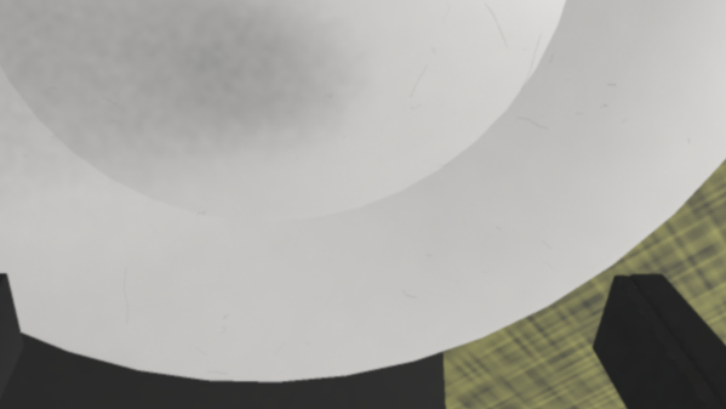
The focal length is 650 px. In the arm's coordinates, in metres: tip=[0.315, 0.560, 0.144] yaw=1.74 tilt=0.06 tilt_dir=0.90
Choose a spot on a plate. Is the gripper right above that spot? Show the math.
Plate: pixel (267, 70)
Where the gripper would land: (284, 100)
Offset right in the picture ≈ -0.004 m
Offset up in the picture ≈ 0.009 m
Picture right, in the arm's axes = (cos(yaw), sin(yaw)) = (cos(1.74), sin(1.74)) = (-0.168, 0.986)
Picture up, in the arm's axes = (-sin(yaw), cos(yaw)) = (-0.986, -0.168)
Move = offset right * picture right + offset up * picture up = -0.004 * (-0.168, 0.986) + 0.009 * (-0.986, -0.168) = (-0.008, -0.005) m
New position = tip + move = (0.315, 0.560) + (-0.008, -0.005) = (0.307, 0.555) m
Length of the move = sqrt((-0.008)^2 + (-0.005)^2) = 0.009 m
Lined up (within 0.02 m)? 0.009 < 0.02, so yes
